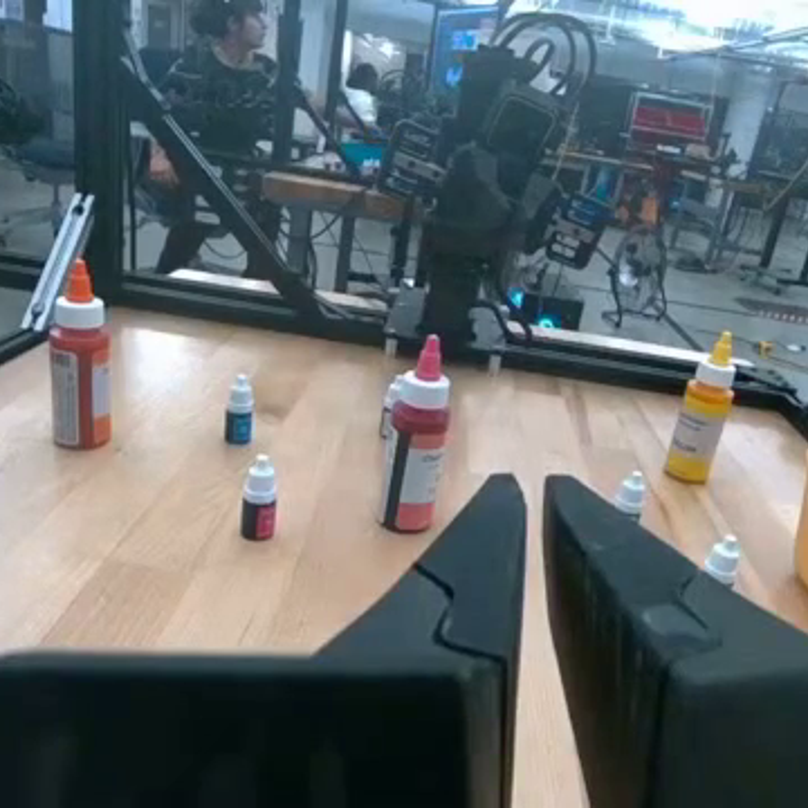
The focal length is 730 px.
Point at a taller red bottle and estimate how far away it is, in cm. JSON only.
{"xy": [77, 335], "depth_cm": 45.2}
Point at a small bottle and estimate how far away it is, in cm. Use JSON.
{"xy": [710, 389], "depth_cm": 55.6}
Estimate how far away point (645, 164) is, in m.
4.517
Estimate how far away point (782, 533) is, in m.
0.525
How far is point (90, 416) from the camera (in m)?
0.475
